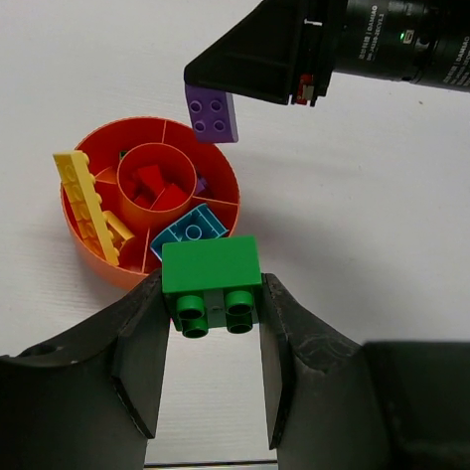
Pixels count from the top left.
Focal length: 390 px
Input: Someone says the purple brick located at (212,111) is farther from the camera than the green lego located at (212,276). Are they right?
Output: yes
Input: Under the rule 'ignore the green lego located at (212,276) unless it is the nearer of it and the purple brick located at (212,111) to the lens', is the green lego located at (212,276) ignored?
Output: no
